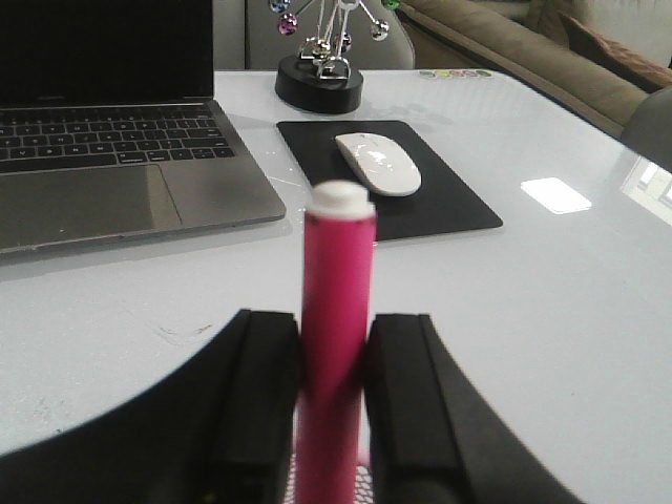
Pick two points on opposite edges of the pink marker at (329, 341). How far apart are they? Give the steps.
True size ≈ 1.3 cm
Edges: (302, 341), (364, 343)
Size in the image = √((364 − 302)² + (343 − 341)²) = 62 px
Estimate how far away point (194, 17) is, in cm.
50.5
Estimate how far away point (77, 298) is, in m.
0.320
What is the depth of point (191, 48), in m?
0.517
